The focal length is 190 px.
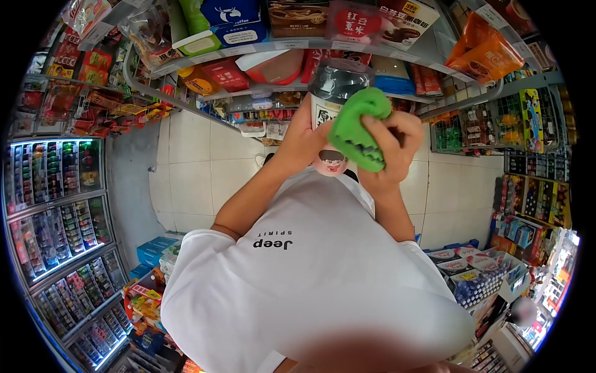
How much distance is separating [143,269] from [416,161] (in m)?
2.518

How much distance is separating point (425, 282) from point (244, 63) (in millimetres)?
431

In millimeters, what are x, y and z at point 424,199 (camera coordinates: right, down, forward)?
(1224, 97, 1476)

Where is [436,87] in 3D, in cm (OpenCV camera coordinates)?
(39.7, -28.1, 36.0)

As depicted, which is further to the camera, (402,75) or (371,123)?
(402,75)

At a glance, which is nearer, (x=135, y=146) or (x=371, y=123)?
(x=371, y=123)

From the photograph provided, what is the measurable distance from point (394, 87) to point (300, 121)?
13.70 inches

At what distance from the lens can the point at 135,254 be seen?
156.9cm

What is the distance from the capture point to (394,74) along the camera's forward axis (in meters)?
0.382

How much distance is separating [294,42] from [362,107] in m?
0.182

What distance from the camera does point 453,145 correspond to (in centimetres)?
103.3

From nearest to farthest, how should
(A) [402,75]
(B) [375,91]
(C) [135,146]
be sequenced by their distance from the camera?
(B) [375,91] < (A) [402,75] < (C) [135,146]

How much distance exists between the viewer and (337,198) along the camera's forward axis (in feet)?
1.221

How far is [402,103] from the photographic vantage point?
0.526 meters

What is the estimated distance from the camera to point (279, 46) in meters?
0.237

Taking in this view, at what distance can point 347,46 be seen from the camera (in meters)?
0.231

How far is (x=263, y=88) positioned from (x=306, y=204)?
31.3 cm

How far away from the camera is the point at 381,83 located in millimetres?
390

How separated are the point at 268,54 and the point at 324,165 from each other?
0.672 ft

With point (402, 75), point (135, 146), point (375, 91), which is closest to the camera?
point (375, 91)

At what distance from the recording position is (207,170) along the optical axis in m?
1.576

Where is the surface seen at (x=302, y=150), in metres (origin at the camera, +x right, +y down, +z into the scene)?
(0.013, -0.048, 0.240)

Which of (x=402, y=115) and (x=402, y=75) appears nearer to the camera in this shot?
(x=402, y=115)
